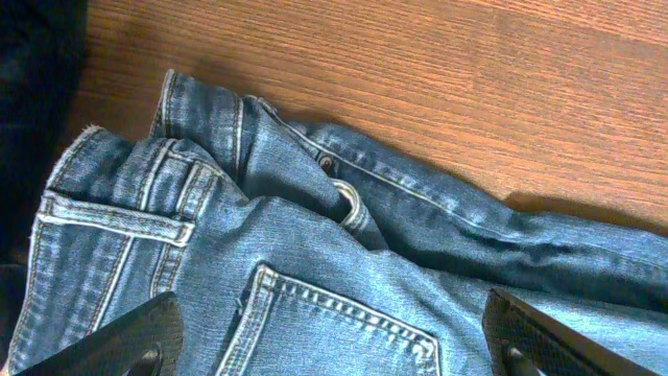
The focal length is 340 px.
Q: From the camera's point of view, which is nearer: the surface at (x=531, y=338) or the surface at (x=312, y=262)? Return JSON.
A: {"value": "surface at (x=531, y=338)"}
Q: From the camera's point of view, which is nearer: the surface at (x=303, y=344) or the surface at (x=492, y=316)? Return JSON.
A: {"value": "surface at (x=492, y=316)"}
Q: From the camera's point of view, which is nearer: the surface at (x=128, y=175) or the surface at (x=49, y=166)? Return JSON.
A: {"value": "surface at (x=128, y=175)"}
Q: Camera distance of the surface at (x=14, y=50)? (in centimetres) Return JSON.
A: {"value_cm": 17.6}
